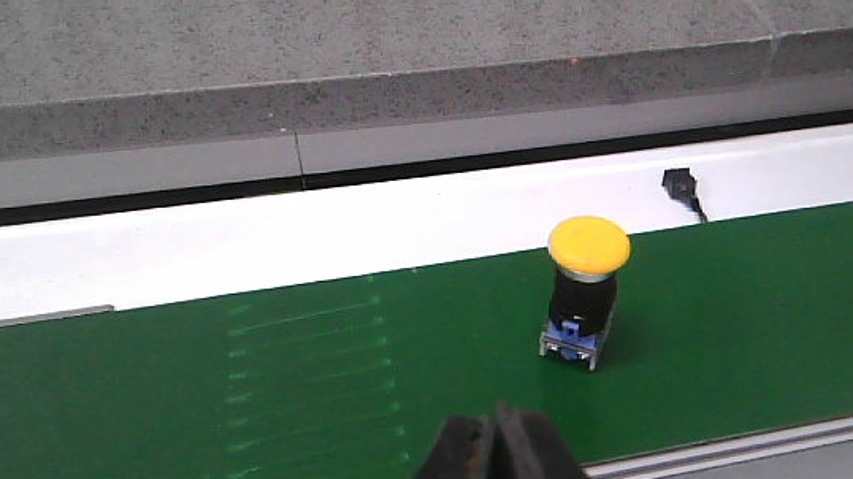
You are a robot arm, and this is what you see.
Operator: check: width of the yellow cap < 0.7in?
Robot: no
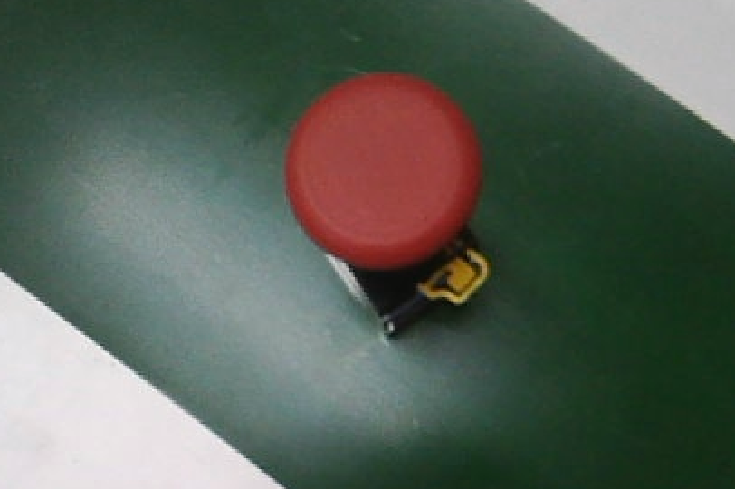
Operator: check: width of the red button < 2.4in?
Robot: yes
